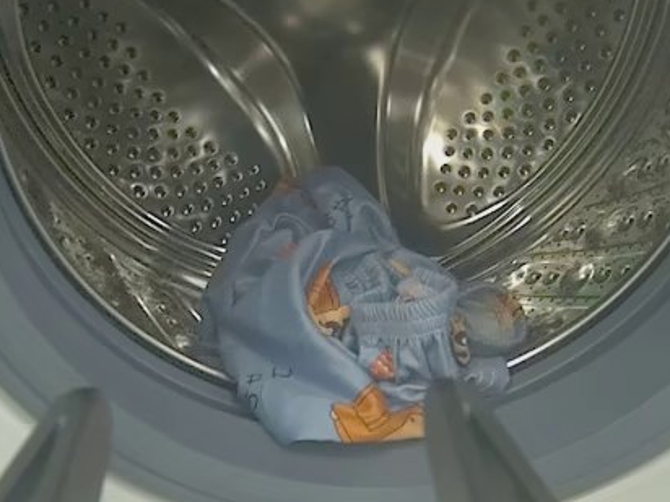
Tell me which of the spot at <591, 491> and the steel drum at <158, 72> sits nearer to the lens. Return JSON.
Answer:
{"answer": "spot at <591, 491>"}
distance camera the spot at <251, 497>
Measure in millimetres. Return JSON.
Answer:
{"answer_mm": 318}
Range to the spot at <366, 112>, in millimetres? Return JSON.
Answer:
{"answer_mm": 612}
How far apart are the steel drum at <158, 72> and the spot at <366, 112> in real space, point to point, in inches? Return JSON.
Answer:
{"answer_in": 6.3}
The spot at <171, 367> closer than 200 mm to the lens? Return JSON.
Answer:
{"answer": false}
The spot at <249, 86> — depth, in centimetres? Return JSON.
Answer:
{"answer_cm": 60.5}
